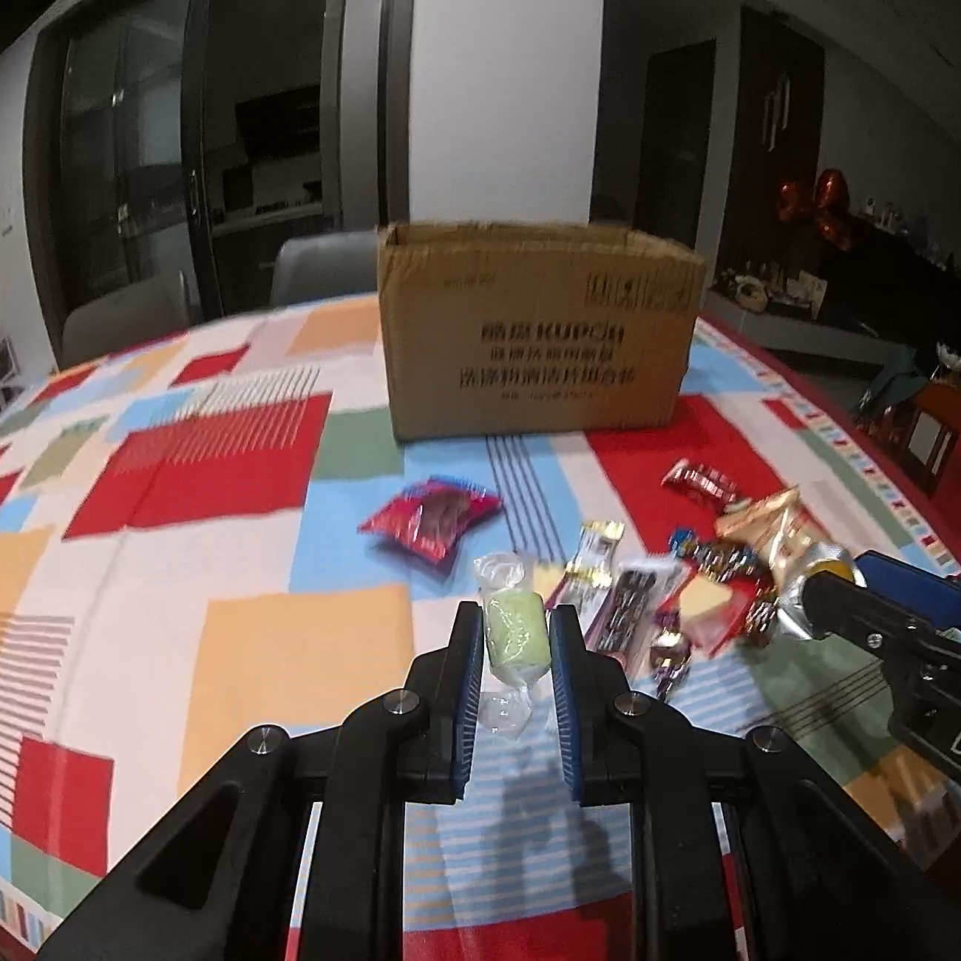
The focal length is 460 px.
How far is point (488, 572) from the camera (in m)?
0.14
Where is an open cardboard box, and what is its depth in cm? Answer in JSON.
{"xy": [537, 333], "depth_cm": 29.7}
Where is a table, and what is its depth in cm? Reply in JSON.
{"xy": [151, 555], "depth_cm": 24.3}
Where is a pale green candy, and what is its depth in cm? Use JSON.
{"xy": [513, 629], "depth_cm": 12.1}
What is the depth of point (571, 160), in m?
1.16
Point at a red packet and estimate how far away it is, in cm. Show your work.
Pixel: (432, 517)
Edge pixels: (405, 489), (456, 542)
Size in pixels = sqrt((456 - 405)**2 + (542 - 489)**2) = 74 px
Physical size ~ 4.5 cm
Depth = focal length * physical size / size in pixels = 460 * 4.5 / 74 = 28.0 cm
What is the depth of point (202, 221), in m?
1.06
